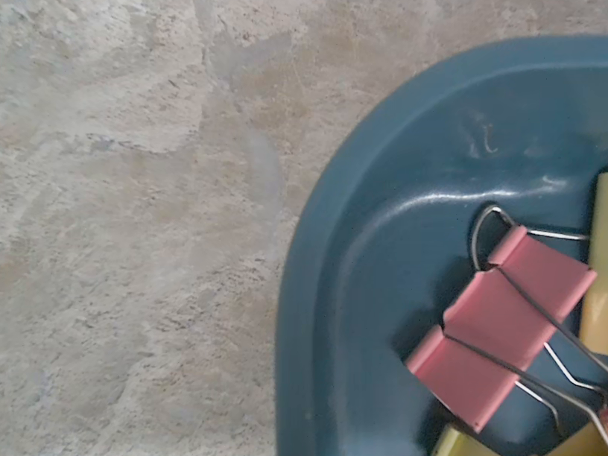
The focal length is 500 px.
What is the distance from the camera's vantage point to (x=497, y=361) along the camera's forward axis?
121 mm

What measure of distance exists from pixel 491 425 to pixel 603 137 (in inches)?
3.01

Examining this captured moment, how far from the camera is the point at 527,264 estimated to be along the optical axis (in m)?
0.13

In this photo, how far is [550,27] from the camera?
0.14m

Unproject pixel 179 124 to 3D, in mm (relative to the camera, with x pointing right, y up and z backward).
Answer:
(-32, 26, -138)

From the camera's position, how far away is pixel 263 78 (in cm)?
13.9

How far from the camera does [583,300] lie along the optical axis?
0.13 meters

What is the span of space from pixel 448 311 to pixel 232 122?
2.98 inches

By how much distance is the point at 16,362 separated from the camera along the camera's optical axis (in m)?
0.14

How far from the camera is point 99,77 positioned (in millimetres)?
137

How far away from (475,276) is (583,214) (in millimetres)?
37

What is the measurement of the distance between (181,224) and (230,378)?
40 mm

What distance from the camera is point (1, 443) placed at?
0.14m

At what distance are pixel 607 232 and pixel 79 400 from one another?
0.14m

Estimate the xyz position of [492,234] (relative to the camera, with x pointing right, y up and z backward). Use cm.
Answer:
(5.3, -0.2, -13.5)

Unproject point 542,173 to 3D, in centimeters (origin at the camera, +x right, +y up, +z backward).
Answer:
(6.6, 1.4, -13.2)

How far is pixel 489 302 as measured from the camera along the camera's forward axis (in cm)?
13.0

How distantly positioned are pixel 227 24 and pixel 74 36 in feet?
0.13
